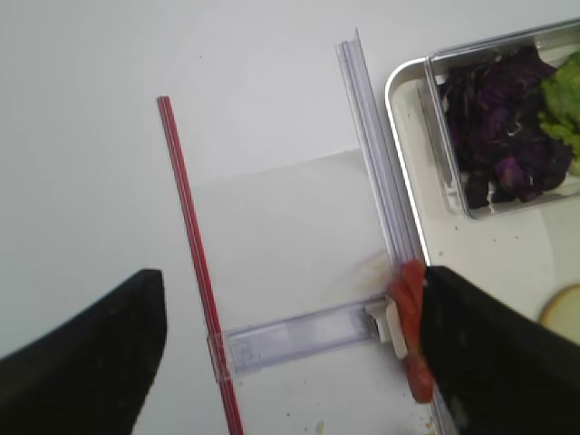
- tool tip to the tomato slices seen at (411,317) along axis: 159 mm
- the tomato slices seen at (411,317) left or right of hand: right
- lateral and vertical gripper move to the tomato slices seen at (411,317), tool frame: 86 mm right and 125 mm down
